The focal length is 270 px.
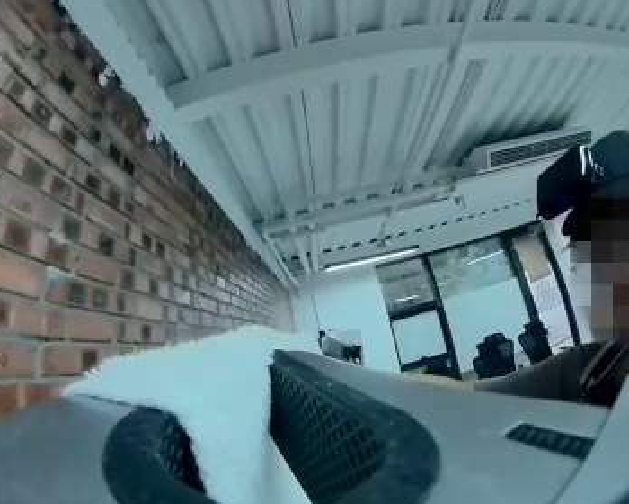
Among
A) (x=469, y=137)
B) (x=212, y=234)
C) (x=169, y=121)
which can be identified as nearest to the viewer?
(x=169, y=121)

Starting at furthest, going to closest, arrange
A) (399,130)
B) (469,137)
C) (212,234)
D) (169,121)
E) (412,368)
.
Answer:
1. (412,368)
2. (469,137)
3. (399,130)
4. (212,234)
5. (169,121)

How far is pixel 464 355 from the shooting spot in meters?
4.144

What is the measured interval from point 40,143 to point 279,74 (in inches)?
38.86

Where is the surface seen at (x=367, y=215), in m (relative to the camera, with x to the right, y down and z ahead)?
(0.518, -0.350, 2.627)

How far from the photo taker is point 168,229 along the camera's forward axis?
2.514 ft

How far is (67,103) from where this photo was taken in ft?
1.176

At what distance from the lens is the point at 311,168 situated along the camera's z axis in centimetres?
206.1

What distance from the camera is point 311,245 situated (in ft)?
10.149

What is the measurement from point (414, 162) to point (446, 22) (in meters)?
1.320

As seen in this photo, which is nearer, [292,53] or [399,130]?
[292,53]

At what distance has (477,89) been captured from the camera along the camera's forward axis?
158.1cm

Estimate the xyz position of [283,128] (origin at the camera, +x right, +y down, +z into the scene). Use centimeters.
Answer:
(-17.9, -76.8, 157.0)

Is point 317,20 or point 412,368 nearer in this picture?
point 317,20

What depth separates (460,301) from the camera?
4380 millimetres

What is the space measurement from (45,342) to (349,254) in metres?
4.114

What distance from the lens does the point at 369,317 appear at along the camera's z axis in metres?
4.017

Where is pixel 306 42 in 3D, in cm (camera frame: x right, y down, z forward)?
(0.0, -96.5, 104.4)

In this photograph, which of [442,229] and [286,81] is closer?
[286,81]

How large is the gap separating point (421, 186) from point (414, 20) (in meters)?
1.611

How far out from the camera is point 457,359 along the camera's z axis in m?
4.123

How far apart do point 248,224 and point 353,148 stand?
99.7cm

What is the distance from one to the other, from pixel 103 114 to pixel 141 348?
58.7 centimetres
